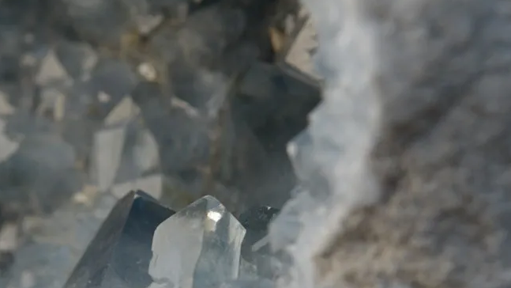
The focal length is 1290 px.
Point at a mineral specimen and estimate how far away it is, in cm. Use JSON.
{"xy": [99, 285], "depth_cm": 17.9}
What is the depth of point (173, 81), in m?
0.22
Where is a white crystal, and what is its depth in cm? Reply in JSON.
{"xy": [197, 247], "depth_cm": 15.8}
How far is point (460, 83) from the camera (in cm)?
13.7
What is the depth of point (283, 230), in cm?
14.7
